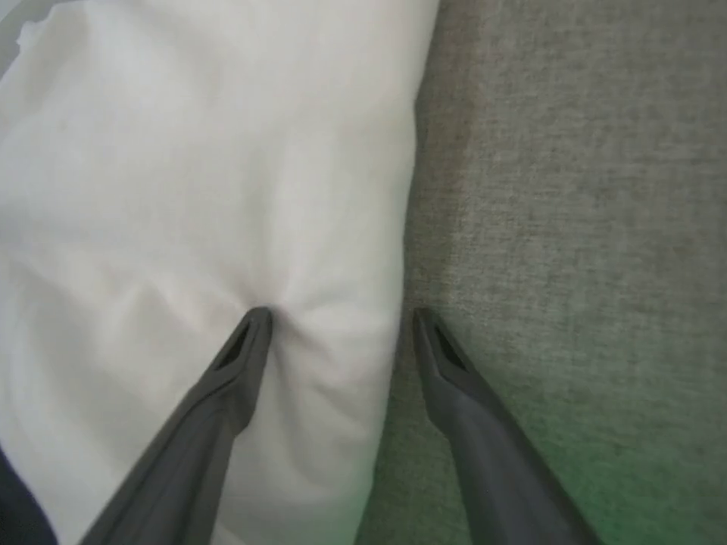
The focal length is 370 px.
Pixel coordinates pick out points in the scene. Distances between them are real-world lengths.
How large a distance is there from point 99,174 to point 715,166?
0.19 m

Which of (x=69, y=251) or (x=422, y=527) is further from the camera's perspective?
(x=69, y=251)

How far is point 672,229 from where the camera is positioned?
3.23 inches

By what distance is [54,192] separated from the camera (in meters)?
0.14

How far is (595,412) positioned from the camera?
0.08m

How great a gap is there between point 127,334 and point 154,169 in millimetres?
60

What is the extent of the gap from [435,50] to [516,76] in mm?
27

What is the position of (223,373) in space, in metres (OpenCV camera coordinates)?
(-0.030, 0.022, 0.080)

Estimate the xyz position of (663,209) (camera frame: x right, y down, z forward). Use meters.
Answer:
(0.065, -0.014, 0.083)

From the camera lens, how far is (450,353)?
88mm

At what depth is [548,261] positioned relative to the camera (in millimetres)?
89

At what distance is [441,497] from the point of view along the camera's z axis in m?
0.09

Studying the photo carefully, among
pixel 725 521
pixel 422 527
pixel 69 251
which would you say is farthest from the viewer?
pixel 69 251

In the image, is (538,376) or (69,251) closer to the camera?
(538,376)

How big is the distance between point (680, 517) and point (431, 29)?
0.437ft

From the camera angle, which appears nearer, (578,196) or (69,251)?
(578,196)

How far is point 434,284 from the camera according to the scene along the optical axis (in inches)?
3.87

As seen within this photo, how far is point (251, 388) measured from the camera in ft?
0.28

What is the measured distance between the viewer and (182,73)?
133 mm

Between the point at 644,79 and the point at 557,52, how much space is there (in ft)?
0.07

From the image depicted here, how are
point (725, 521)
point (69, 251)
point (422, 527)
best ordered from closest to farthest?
point (725, 521)
point (422, 527)
point (69, 251)

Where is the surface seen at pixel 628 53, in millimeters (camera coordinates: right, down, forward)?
(65, -54, 92)
